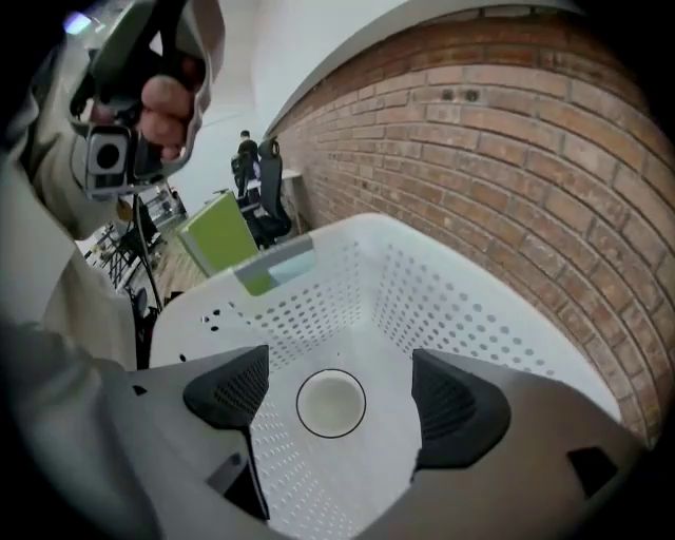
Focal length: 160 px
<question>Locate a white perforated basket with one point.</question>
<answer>column 422, row 284</answer>
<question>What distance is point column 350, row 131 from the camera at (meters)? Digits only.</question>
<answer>0.650</answer>
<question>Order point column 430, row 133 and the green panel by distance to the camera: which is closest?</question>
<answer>green panel</answer>
